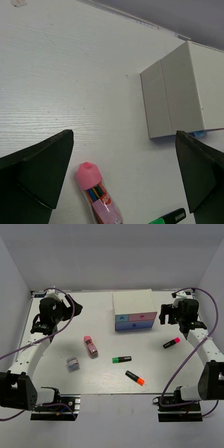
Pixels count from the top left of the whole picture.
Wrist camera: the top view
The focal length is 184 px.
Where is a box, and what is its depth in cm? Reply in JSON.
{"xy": [203, 94], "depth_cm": 33.8}
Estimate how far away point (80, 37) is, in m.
0.411
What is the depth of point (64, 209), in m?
0.322
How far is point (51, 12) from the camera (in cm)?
38.9
